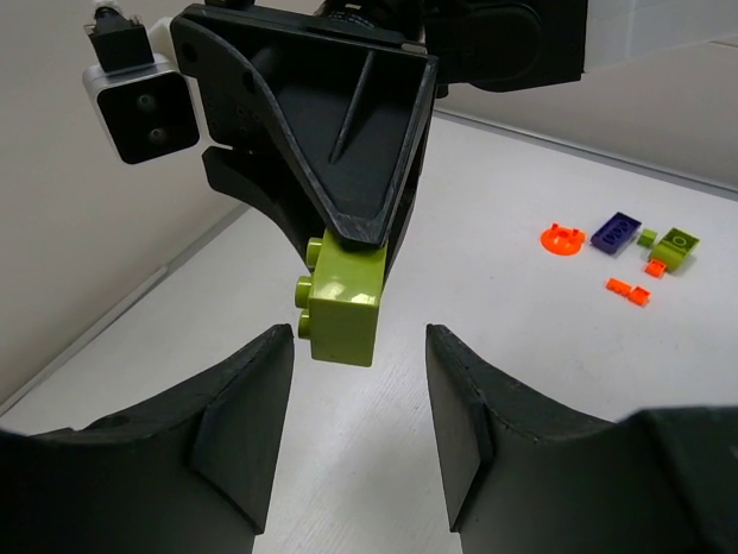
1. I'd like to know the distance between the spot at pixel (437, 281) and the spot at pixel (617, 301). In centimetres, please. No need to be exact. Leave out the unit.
19
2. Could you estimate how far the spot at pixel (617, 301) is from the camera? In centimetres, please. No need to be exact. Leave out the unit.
49
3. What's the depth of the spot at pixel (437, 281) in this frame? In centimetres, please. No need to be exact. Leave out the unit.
52
